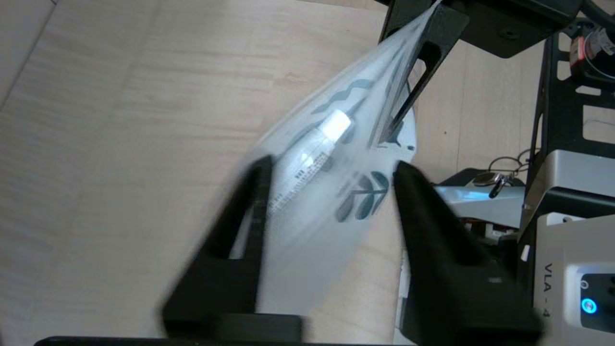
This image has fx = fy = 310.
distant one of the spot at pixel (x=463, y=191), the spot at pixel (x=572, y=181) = the spot at pixel (x=463, y=191)
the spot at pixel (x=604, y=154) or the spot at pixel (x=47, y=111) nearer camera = the spot at pixel (x=47, y=111)
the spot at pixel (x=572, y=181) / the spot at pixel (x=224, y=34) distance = 17 in
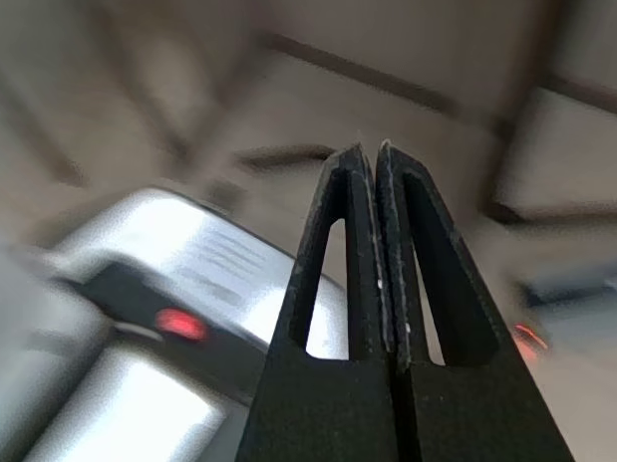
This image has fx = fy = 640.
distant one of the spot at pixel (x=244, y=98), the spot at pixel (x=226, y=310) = the spot at pixel (x=244, y=98)
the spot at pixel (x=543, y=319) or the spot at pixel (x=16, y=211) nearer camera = the spot at pixel (x=543, y=319)
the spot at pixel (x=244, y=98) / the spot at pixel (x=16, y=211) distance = 17 in
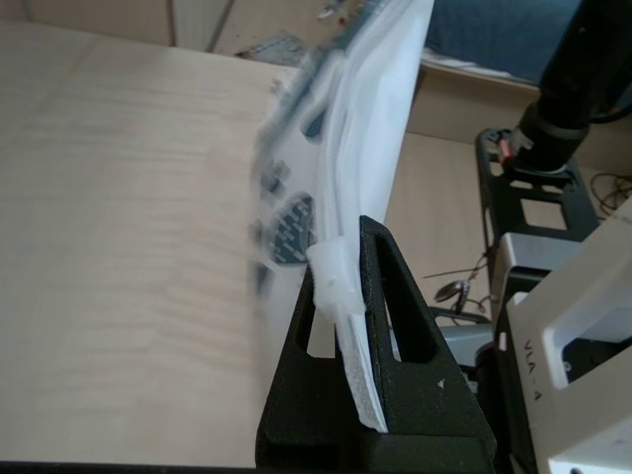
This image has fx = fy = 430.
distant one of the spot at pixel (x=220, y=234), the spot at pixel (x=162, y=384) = the spot at pixel (x=220, y=234)
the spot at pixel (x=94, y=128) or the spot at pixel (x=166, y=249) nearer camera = the spot at pixel (x=166, y=249)
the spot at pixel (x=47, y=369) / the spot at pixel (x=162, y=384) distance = 2 in
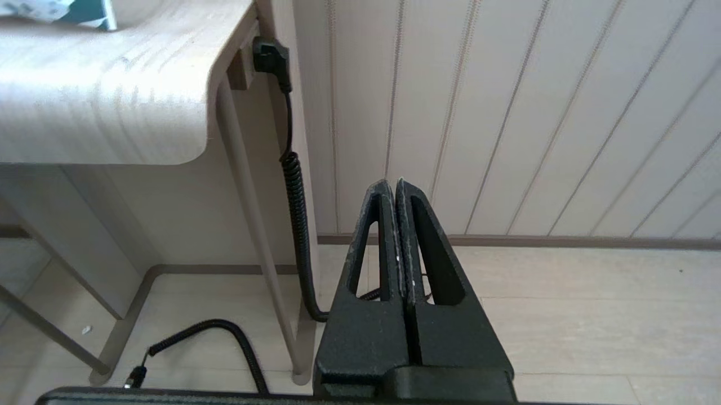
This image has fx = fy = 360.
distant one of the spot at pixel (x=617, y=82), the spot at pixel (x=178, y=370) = the spot at pixel (x=178, y=370)
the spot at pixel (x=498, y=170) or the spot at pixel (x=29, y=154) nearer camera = the spot at pixel (x=29, y=154)
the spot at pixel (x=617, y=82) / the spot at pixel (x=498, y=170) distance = 9 in
